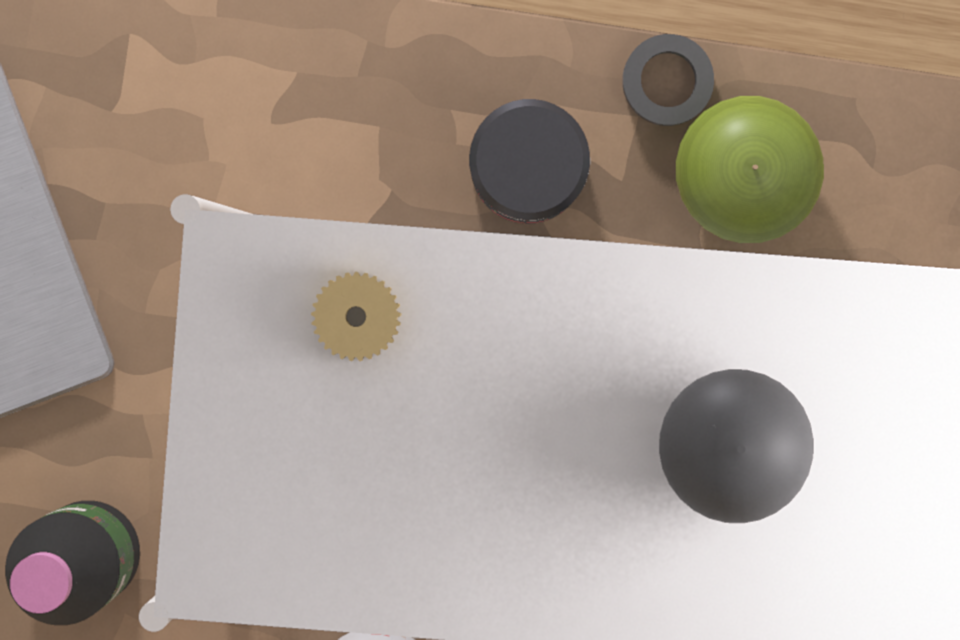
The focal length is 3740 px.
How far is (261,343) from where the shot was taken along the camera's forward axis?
64.67 inches

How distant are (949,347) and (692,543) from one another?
142 mm

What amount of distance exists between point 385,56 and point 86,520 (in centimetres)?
33.1

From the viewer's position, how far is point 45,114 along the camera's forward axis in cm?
215.2

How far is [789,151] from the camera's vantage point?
2.078m

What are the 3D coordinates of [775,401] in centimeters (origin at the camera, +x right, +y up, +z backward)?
(12.5, -3.5, -158.7)

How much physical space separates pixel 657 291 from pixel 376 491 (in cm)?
15.2

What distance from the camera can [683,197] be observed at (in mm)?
2105

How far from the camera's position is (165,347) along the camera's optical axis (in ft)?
7.064

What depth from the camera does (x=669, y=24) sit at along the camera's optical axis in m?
3.068

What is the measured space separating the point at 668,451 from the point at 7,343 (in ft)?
2.138

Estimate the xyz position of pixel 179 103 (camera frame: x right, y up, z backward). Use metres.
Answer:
(-0.173, 0.125, -2.152)

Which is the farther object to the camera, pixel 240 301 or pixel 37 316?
pixel 37 316

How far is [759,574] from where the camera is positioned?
5.389 ft

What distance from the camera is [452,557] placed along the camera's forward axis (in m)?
1.643

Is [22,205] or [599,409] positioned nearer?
[599,409]
